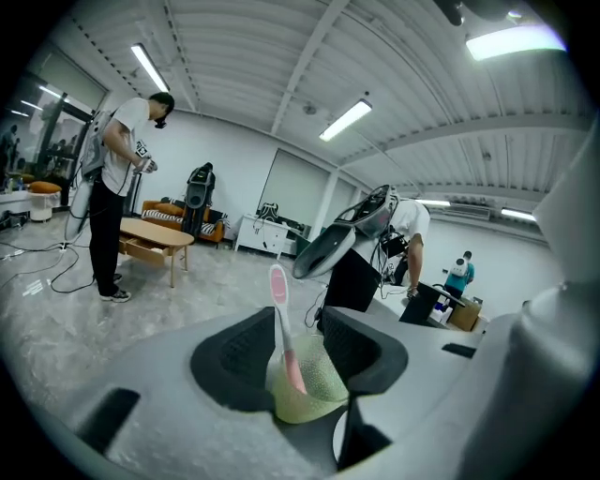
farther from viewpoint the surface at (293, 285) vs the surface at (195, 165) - The surface at (195, 165)
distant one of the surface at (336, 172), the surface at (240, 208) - The surface at (336, 172)
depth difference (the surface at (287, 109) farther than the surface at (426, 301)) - 6 ft
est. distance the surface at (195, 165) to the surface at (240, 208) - 5 ft
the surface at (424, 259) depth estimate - 12 ft
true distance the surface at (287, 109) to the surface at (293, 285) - 10 ft
